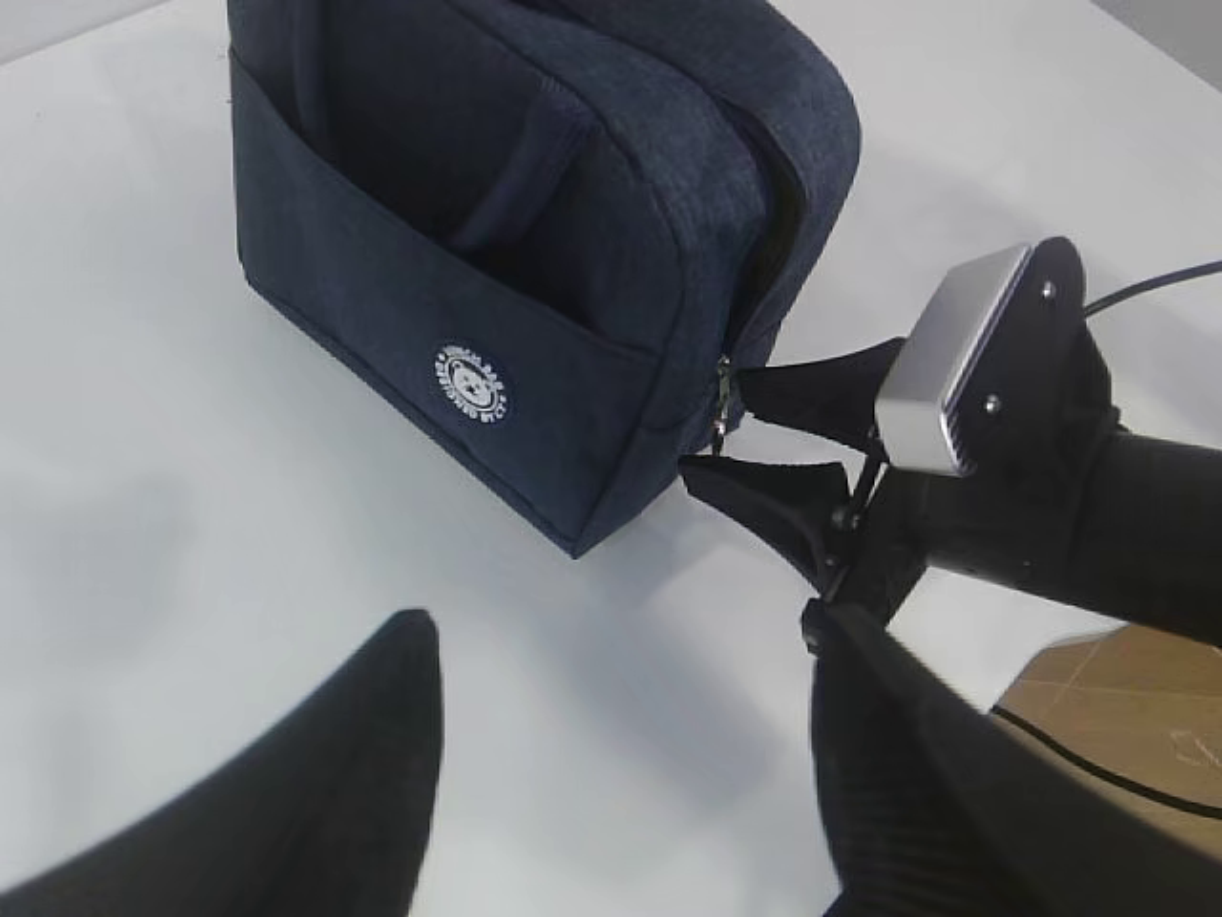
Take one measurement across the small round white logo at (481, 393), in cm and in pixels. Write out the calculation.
Physical size ≈ 3.6 cm
Edges: (439, 351), (505, 417)
Size in the image = √((505 − 439)² + (417 − 351)²) = 93 px
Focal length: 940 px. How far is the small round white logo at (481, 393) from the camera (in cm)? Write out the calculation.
Distance from the camera = focal length × physical size / size in the image = 940 × 3.6 / 93 = 36.4 cm
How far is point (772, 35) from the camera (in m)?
0.311
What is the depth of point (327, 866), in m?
0.076
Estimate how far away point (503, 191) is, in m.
0.289
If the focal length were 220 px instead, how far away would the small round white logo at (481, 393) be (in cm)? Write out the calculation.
Distance from the camera = focal length × physical size / size in the image = 220 × 3.6 / 93 = 8.5 cm
